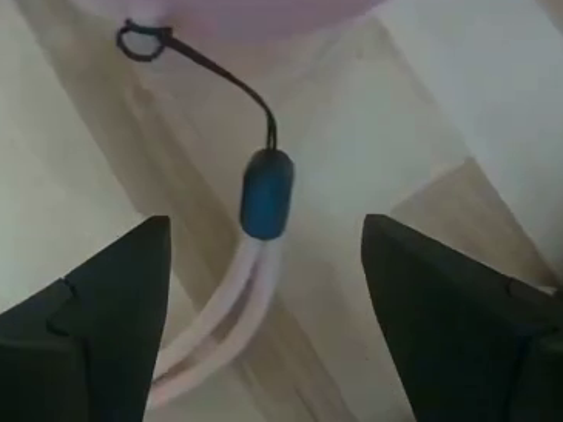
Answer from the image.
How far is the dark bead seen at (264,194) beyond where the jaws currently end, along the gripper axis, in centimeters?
~2.5 cm
